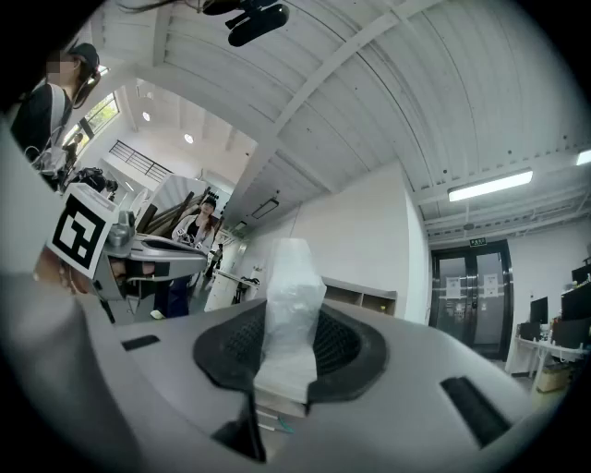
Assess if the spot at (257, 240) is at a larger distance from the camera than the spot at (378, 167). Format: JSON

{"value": true}

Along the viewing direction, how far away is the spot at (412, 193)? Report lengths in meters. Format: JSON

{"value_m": 1.55}

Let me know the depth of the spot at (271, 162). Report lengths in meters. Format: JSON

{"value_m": 2.13}

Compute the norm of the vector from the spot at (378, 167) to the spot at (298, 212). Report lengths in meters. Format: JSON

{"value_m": 1.69}

